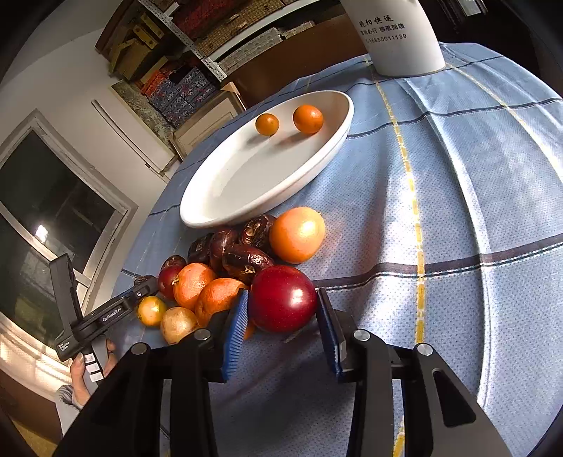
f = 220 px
How wide does the hand have to open to take the red plum, in m? Format: JSON
Answer: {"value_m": 0.036}
Report the point-to-point distance between the red plum seen at (283, 299) and the white oval plate seen at (246, 175). (Unit: m) Format: JSON
Answer: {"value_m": 0.215}
Camera-to-white oval plate range, in m? Format: JSON
Answer: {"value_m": 0.281}
